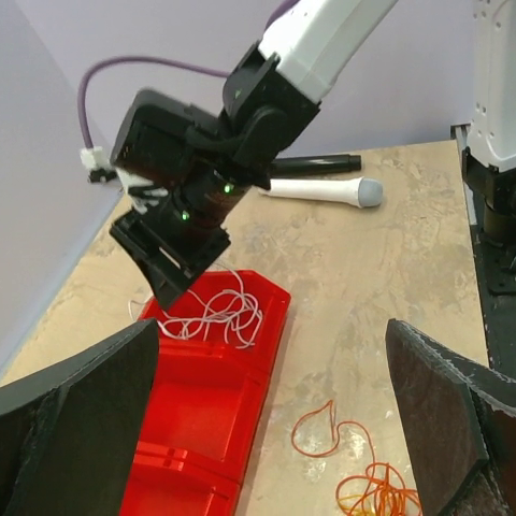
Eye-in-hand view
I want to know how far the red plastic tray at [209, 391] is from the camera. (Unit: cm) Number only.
53.4
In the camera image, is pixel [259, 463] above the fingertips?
nope
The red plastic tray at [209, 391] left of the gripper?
yep
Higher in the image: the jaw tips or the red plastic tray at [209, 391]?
the jaw tips
